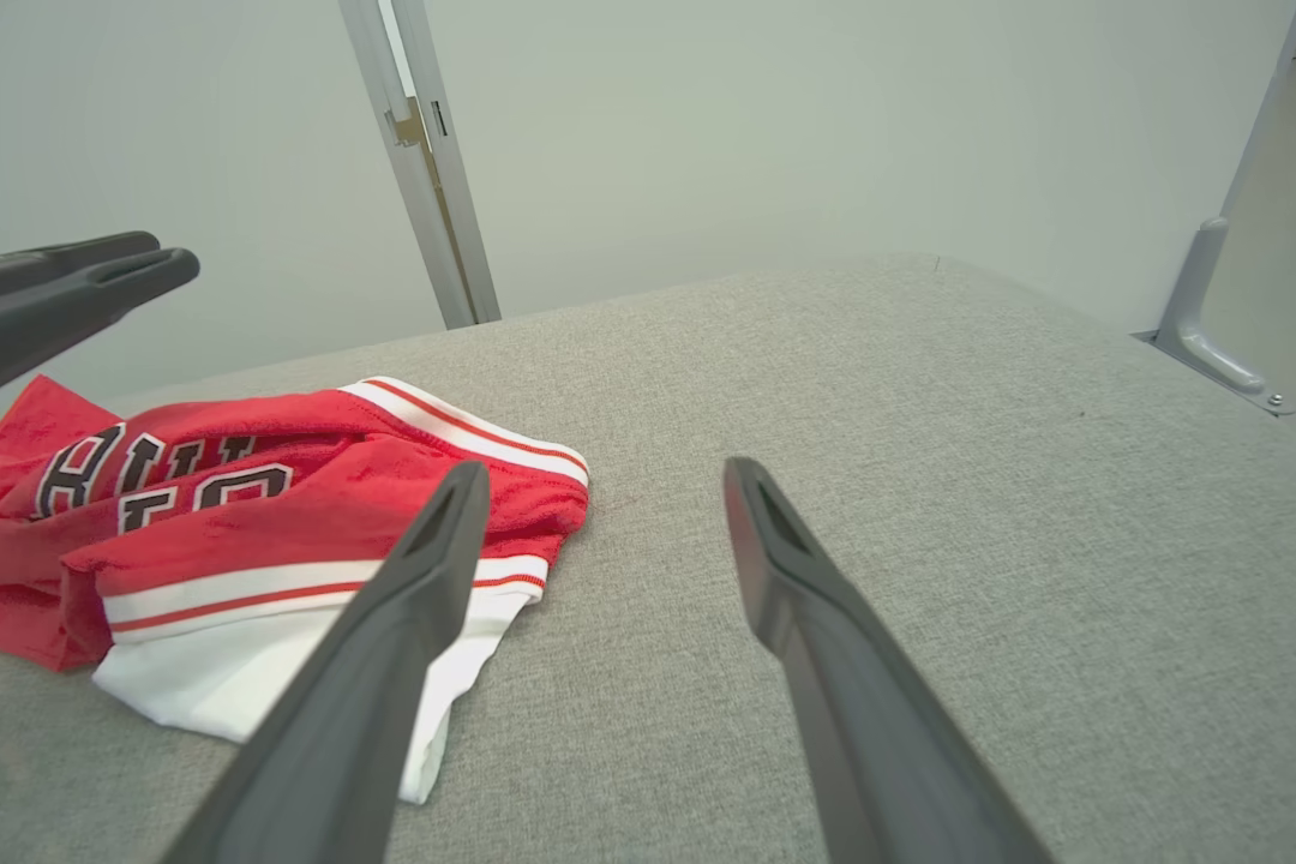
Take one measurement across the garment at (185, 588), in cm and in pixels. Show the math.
Actual size ≈ 12.1 cm
Edge pixels: (137, 709), (261, 398)
Apparent size = √((261 − 137)² + (709 − 398)²) = 335 px
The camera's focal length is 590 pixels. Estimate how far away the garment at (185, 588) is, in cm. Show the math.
Depth = focal length × actual size / apparent size = 590 × 12.1 / 335 = 21.3 cm
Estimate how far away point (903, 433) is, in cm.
27.8
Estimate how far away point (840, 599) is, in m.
0.078
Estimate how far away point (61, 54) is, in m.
0.567
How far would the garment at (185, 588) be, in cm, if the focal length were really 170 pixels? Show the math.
Depth = focal length × actual size / apparent size = 170 × 12.1 / 335 = 6.1 cm
